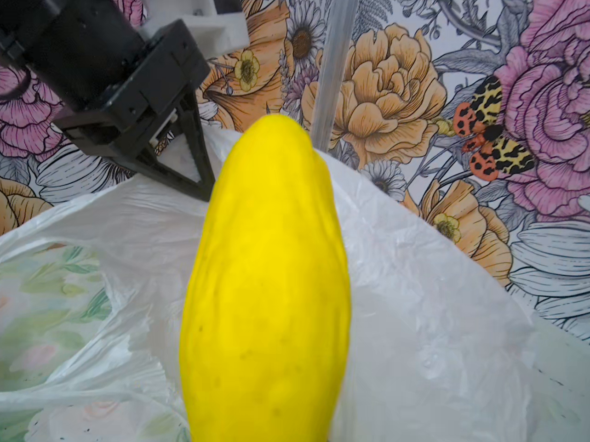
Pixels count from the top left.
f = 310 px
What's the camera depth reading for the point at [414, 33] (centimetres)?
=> 62.9
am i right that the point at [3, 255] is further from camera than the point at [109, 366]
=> No
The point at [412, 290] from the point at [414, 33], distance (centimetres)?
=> 56.1
